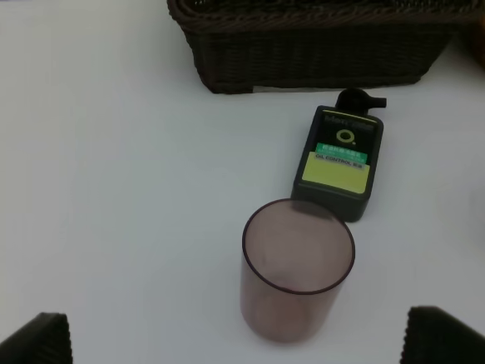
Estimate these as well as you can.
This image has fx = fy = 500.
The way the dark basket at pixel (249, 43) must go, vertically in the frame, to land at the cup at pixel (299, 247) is down.
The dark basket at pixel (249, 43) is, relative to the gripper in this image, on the right.
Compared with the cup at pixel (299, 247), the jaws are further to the left in the image.
